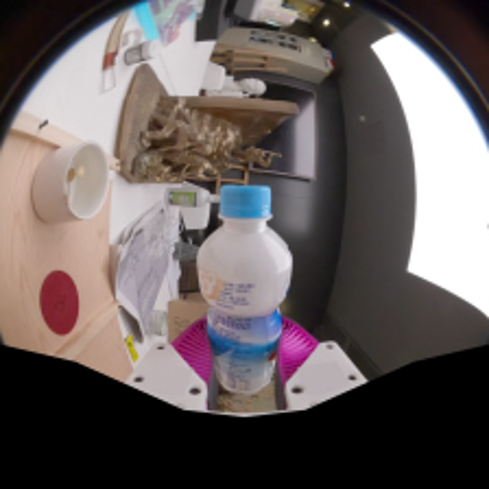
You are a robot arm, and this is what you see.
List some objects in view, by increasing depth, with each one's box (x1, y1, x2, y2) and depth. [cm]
bronze sculpture: [131, 96, 279, 183], 34.5 cm
cardboard box: [168, 293, 210, 343], 74.4 cm

